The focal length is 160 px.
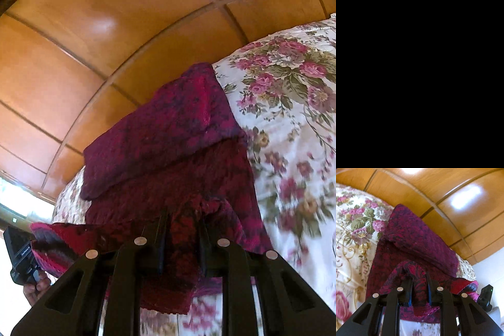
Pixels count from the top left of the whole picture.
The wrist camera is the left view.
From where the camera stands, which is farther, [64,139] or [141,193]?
[64,139]

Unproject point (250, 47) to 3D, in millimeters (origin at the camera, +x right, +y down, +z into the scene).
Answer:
(192, -295, 262)

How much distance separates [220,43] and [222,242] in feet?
1.55

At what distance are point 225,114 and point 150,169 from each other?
135 millimetres

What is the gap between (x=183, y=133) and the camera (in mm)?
204

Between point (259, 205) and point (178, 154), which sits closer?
point (259, 205)

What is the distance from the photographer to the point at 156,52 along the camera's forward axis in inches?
13.95

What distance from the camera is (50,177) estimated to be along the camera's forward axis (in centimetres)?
82.4

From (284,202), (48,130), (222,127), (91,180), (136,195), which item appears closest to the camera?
(284,202)

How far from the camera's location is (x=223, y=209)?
4.41 inches

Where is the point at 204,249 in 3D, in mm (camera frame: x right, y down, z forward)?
(18, 42, 72)

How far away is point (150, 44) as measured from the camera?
1.093 feet

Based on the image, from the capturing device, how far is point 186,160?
210 mm

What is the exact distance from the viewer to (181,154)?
211mm

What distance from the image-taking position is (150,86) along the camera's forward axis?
442 mm

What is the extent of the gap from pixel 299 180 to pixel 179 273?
0.14 metres

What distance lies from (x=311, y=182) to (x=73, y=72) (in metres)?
0.60
